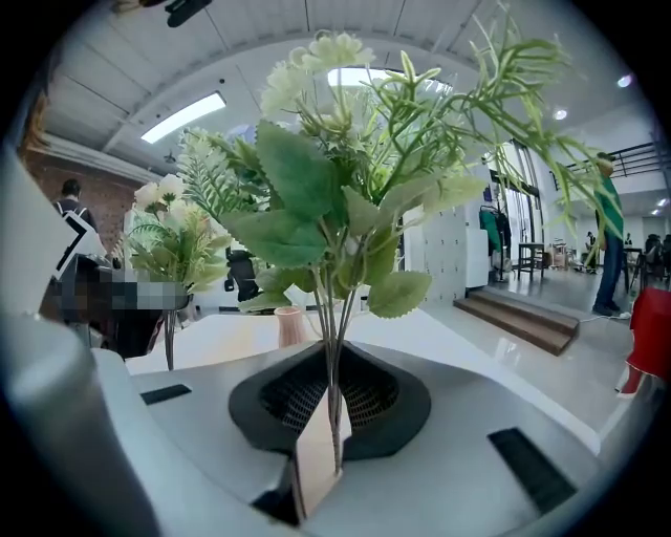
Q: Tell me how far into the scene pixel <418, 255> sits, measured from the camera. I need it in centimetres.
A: 240.2 cm
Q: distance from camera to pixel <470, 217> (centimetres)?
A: 247.2 cm
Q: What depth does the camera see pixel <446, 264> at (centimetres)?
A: 224.3 cm
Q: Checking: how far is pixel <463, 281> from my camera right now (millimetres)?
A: 2252 mm
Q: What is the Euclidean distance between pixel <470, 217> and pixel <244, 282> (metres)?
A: 4.138 m
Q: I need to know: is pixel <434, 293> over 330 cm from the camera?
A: no
